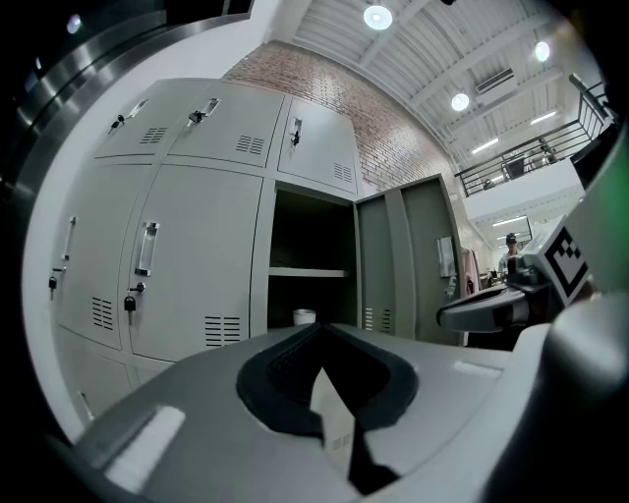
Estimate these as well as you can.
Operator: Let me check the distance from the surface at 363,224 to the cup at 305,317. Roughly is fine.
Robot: ~32 centimetres
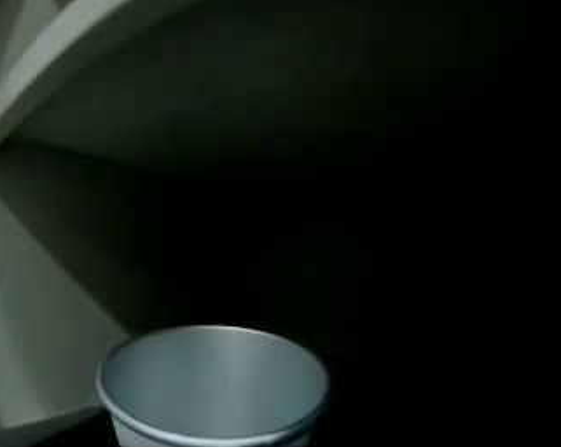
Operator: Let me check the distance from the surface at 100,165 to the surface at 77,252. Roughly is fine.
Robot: ~7 centimetres
